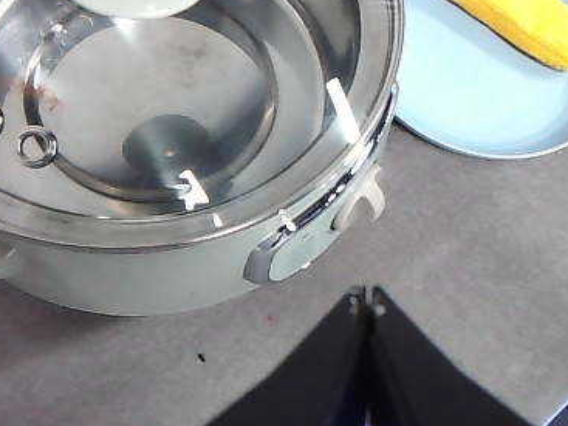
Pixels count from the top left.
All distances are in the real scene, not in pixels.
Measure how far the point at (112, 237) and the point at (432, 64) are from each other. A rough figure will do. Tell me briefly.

I'd say 11 in.

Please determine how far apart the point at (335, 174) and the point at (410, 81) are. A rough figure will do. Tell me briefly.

About 7 in.

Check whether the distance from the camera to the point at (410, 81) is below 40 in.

yes

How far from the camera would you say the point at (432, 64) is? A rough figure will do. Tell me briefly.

It's roughly 18 in from the lens.

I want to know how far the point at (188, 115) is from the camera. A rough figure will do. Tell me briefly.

Depth: 15 in.

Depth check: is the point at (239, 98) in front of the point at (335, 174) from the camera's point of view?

no

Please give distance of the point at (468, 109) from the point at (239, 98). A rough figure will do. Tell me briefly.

Approximately 6 in.

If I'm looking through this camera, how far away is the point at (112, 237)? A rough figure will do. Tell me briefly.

Somewhere near 11 in.

